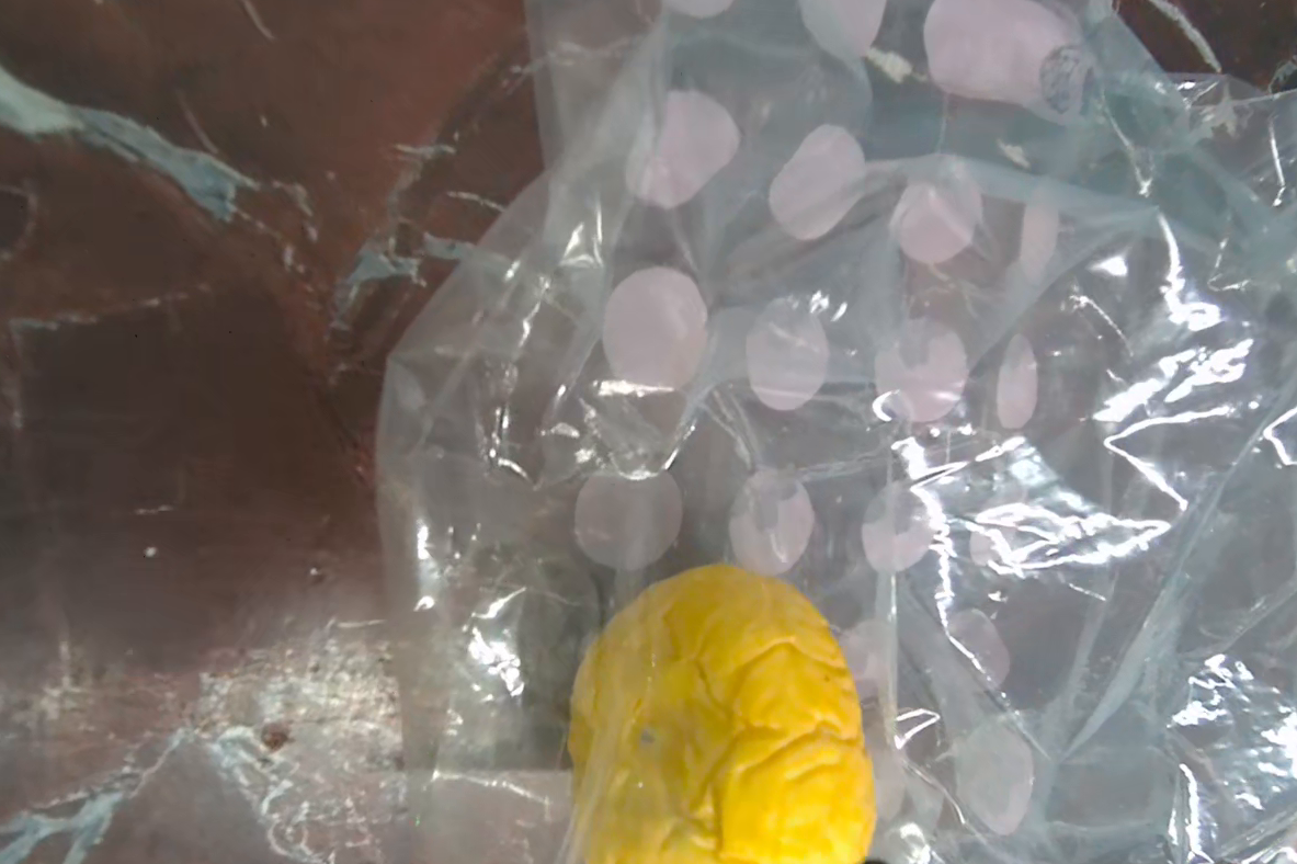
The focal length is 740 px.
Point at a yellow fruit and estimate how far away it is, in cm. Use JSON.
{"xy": [725, 777], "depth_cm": 13.4}
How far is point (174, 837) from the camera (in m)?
0.148
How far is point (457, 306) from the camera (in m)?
0.153
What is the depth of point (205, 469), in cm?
13.9
